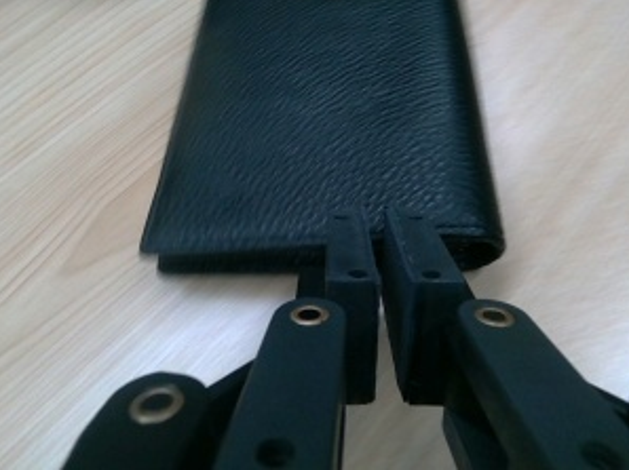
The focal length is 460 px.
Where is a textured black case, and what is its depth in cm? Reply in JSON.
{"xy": [328, 125], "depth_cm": 13.1}
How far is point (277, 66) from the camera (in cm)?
15.6
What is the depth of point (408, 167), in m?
0.114
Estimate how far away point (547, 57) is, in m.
0.158
